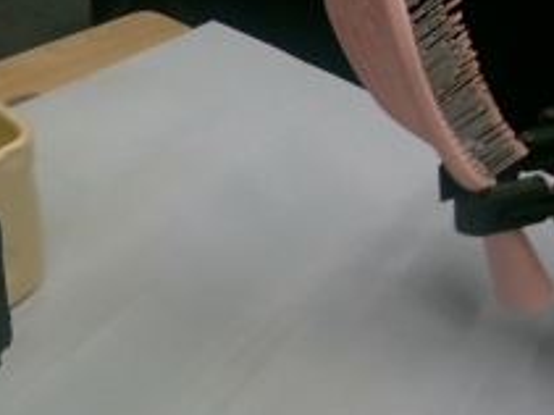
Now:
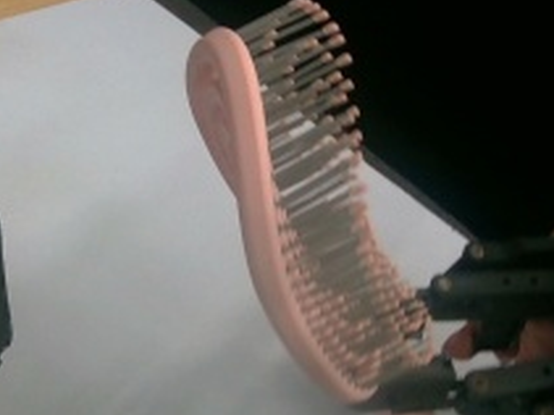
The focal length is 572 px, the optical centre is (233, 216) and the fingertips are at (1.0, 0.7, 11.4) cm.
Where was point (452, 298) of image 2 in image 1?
[537, 144]
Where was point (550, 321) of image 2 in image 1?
out of view
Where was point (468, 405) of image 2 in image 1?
out of view
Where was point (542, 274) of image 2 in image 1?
out of view
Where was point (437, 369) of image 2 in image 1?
[532, 185]
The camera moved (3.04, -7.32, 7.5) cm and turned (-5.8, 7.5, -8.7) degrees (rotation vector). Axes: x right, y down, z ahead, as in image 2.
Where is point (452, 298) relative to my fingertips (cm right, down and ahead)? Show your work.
In image 1: (537, 144)
Lens distortion: small
Corrected for the turn = (537, 144) rotated by (5.8, -7.5, 8.7) degrees = (461, 130)
Parallax in y = 130 - 298 = -168 px
Pixels from centre = 130 - 216 = -86 px
Depth = (focal length * move down - pixels from centre * move ahead) / parallax = (572 * (-7.32) - (-86) * 7.5) / (-168) = (-4187.04 - (-645)) / (-168) = -3542.04 / (-168) = 21.1 cm
Right of the camera = (x - centre x) * depth / focal length = (452 - 233) * 21.1 / 572 = 8.1 cm
Down from the camera = (y - centre y) * depth / focal length = (298 - 216) * 21.1 / 572 = 3.0 cm
From the fingertips = (right, down, depth) - fingertips = (8.1, 3.0, 21.1) - (1.0, 0.7, 11.4) = (7.1, 2.3, 9.7) cm
Would closing now pinch that exact spot? no
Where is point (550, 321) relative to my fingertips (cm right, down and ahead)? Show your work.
In image 1: out of view, so can't triangulate
Depth ~ 22.5 cm
Right of the camera = (x - centre x) * depth / focal length = (550 - 233) * 22.5 / 572 = 12.5 cm
Down from the camera = (y - centre y) * depth / focal length = (321 - 216) * 22.5 / 572 = 4.1 cm
From the fingertips = (right, down, depth) - fingertips = (12.5, 4.1, 22.5) - (1.0, 0.7, 11.4) = (11.5, 3.4, 11.1) cm
Would closing now pinch that exact spot? no
